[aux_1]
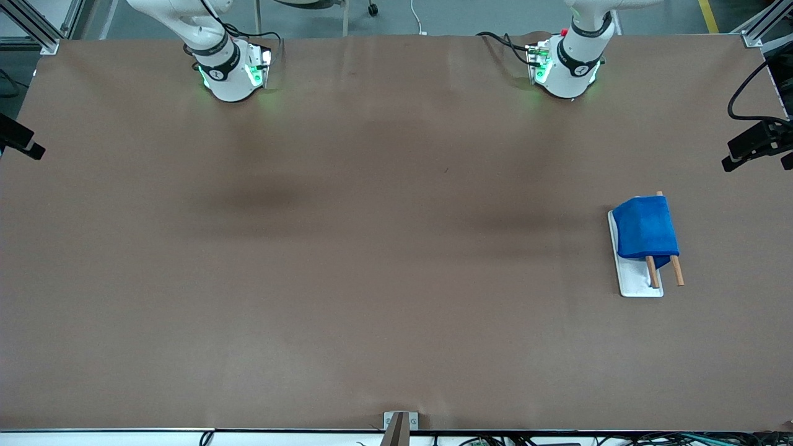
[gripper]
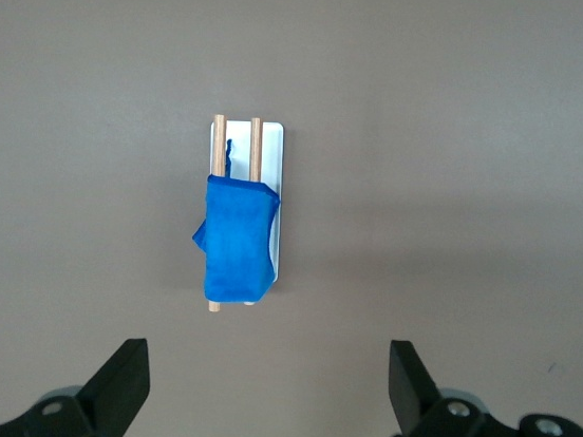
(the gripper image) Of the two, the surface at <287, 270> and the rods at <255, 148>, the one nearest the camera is the rods at <255, 148>.
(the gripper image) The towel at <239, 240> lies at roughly 50.8 cm from the camera.
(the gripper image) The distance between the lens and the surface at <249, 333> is 65.0 cm.
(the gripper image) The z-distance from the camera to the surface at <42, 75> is 59.7 cm.
